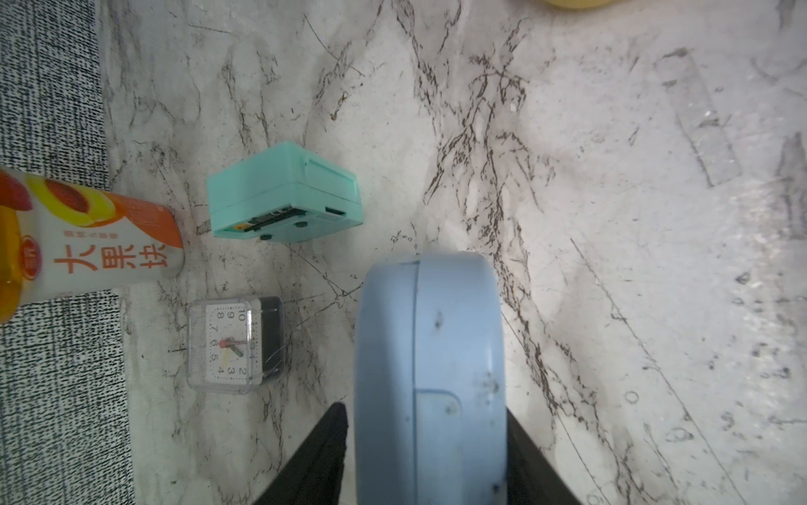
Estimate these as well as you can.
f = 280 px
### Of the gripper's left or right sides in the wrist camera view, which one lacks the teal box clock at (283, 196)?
right

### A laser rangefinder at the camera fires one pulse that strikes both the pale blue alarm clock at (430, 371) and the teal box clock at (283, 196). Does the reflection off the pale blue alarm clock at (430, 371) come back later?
no

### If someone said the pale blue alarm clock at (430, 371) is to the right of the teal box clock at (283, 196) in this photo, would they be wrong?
no

